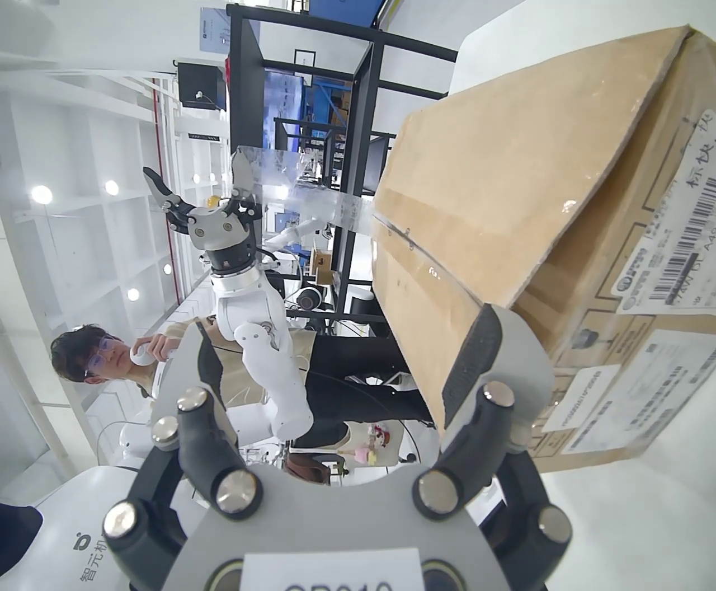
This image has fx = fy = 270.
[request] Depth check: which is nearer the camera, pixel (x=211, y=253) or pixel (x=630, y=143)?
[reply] pixel (x=630, y=143)
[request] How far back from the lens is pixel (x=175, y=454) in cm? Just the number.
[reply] 7.2
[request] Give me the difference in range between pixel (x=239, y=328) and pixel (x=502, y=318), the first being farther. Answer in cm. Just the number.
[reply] 32.3
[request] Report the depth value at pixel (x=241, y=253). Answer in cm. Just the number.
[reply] 37.6
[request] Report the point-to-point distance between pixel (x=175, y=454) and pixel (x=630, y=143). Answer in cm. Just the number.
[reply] 18.5
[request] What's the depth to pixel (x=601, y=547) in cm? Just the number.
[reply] 21.2
